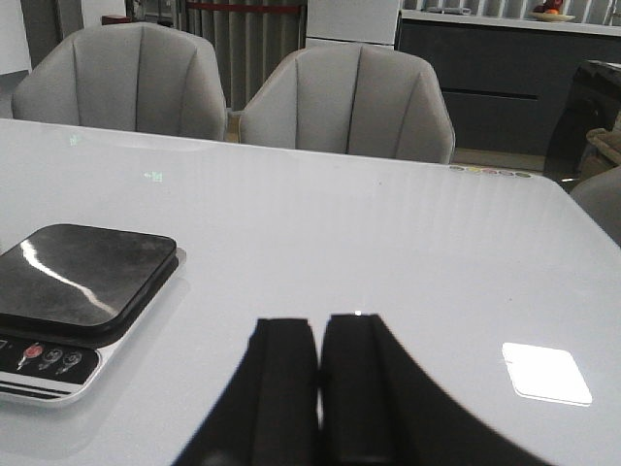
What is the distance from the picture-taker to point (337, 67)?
3.717 ft

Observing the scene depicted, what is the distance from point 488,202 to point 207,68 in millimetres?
720

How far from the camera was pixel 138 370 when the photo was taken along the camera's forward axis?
0.356 m

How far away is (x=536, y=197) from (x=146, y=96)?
0.909m

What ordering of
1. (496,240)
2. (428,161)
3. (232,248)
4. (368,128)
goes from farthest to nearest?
(368,128), (428,161), (496,240), (232,248)

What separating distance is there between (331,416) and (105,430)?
0.914 feet

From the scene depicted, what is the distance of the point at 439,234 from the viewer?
0.600 m

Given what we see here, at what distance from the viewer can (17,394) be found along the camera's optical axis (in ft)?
0.990

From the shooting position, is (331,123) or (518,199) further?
(331,123)

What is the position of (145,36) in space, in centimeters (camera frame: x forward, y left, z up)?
(117.0, 39.5, 45.0)

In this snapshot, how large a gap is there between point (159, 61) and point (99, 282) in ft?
2.947

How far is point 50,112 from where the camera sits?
1111 mm

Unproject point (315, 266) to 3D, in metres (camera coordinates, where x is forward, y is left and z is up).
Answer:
(0.510, -0.009, -0.048)

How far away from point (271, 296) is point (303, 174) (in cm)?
34.4

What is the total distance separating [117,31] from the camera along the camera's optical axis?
1.157 meters

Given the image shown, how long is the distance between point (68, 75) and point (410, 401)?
1253 mm

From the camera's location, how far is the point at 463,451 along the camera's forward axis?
7.0 centimetres

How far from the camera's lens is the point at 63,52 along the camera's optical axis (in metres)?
1.122

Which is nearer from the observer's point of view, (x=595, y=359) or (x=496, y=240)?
(x=595, y=359)

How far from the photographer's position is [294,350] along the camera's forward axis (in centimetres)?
10.6

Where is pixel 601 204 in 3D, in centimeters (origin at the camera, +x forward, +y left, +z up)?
(71.7, -43.6, 2.6)

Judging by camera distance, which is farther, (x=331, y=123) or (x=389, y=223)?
(x=331, y=123)

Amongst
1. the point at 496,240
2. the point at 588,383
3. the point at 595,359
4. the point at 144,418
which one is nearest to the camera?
the point at 144,418
